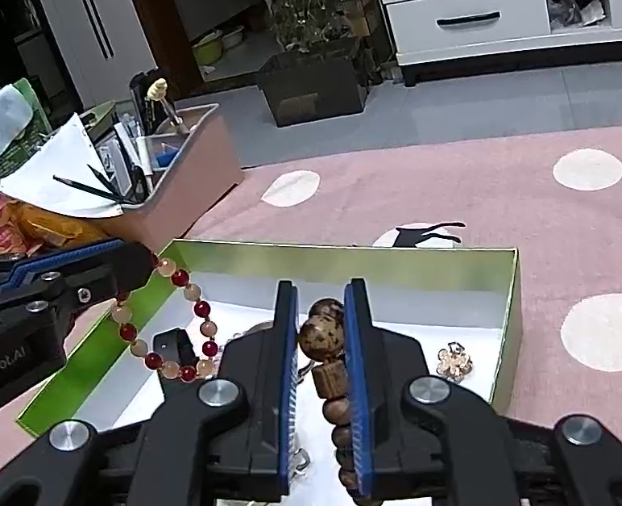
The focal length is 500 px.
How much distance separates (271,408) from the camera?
80mm

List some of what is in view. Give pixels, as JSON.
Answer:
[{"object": "dark wooden bead bracelet", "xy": [322, 357]}]

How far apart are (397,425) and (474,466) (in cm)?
1.6

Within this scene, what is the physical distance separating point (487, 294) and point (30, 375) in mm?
266

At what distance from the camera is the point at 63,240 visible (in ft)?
1.686

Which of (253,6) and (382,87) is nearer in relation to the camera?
(382,87)

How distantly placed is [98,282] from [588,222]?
0.371 m

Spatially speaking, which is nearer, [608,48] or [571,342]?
[571,342]

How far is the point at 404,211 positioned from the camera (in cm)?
47.1

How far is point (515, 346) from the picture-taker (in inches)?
10.54

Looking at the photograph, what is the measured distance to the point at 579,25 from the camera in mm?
1470

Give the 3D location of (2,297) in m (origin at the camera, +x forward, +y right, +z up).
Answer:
(0.130, -0.093, -0.017)

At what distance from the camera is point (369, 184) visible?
0.527m

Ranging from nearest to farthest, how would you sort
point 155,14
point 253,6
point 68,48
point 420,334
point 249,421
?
point 249,421
point 420,334
point 155,14
point 68,48
point 253,6

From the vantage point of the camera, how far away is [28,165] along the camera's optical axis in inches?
23.07

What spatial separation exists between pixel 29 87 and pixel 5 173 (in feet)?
0.480

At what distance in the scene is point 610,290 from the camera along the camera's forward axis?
31.2 cm

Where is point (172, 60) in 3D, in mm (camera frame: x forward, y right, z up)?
(2652, -821, 1096)
